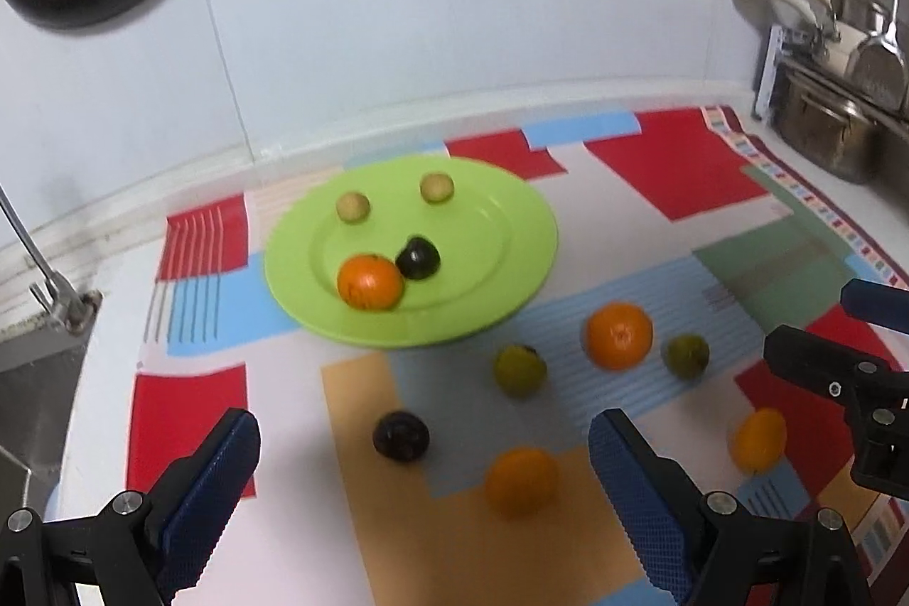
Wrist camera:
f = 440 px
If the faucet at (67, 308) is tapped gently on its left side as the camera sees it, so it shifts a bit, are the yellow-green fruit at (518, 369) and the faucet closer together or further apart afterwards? closer together
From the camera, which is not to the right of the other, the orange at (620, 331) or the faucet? the faucet
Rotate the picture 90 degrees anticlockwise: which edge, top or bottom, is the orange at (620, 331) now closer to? top
